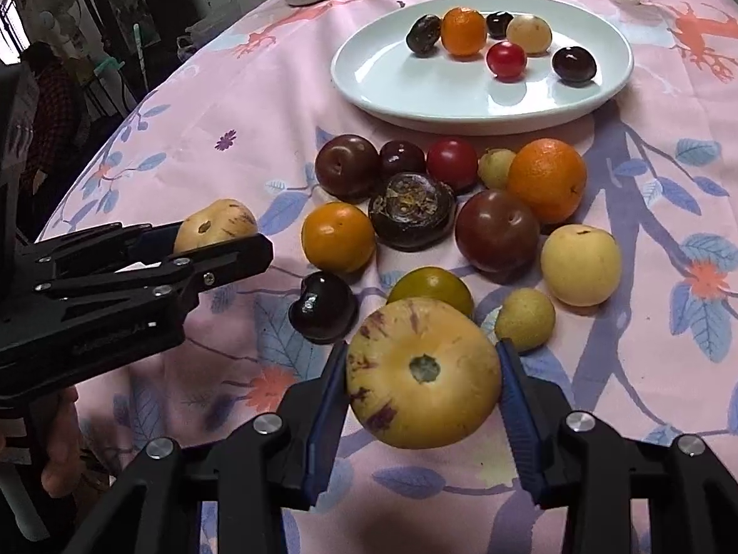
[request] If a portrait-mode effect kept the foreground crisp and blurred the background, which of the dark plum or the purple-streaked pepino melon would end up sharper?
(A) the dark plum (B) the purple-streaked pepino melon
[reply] B
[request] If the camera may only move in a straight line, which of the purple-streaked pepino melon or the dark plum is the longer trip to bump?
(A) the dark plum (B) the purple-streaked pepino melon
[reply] A
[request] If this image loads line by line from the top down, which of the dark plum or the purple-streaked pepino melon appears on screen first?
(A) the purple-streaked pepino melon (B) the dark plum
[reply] B
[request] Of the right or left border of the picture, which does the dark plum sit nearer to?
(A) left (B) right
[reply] B
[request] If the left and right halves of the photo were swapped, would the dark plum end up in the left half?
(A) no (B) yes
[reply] B
